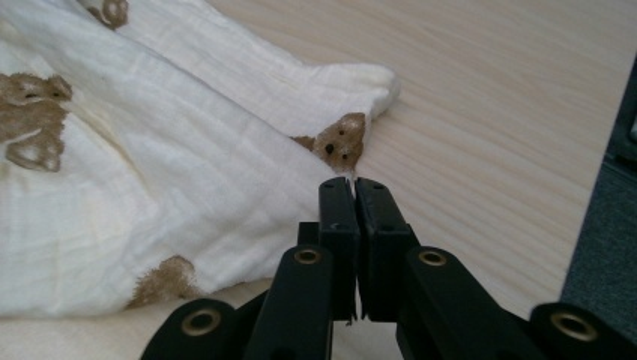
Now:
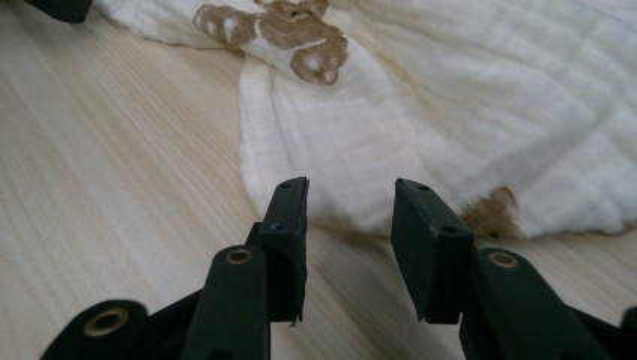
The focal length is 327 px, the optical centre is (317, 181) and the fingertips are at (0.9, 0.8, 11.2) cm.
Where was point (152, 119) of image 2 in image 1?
out of view
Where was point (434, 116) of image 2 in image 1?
[149, 190]
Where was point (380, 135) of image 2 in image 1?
[100, 216]
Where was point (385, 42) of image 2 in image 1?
[113, 120]
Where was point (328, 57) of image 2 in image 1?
[45, 147]
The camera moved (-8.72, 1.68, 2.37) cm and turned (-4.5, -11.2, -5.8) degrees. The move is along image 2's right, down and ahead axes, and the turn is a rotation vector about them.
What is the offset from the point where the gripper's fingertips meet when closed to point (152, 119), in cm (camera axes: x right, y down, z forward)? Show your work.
Same point in image 1: out of view, so can't triangulate
Estimated depth ≈ 15.1 cm
Right of the camera = (x - centre x) × depth / focal length = (152 - 317) × 15.1 / 327 = -7.6 cm
Down from the camera = (y - centre y) × depth / focal length = (119 - 181) × 15.1 / 327 = -2.9 cm
Offset = (right, down, depth) - fingertips = (-7.6, -2.9, 15.1) - (0.9, 0.8, 11.2) = (-8.5, -3.7, 3.9) cm
Would the fingertips close on that exact spot? no
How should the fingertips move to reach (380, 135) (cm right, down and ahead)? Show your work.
Same point in image 1: (100, 216)
Lens distortion: small
Corrected for the turn = (100, 216) rotated by (4.5, 11.2, 5.8) degrees = (182, 171)
Parallax in x = 182 - 380 = -198 px
Pixels from centre = 182 - 317 = -135 px
Depth = (focal length × move right - pixels from centre × move ahead) / parallax = (327 × (-8.72) - (-135) × 2.37) / (-198) = (-2851.44 - (-319.95)) / (-198) = -2531.49 / (-198) = 12.8 cm
Right of the camera = (x - centre x) × depth / focal length = (380 - 317) × 12.8 / 327 = 2.5 cm
Down from the camera = (y - centre y) × depth / focal length = (135 - 181) × 12.8 / 327 = -1.8 cm
Offset = (right, down, depth) - fingertips = (2.5, -1.8, 12.8) - (0.9, 0.8, 11.2) = (1.6, -2.6, 1.6) cm
Would the fingertips close on that exact spot? no
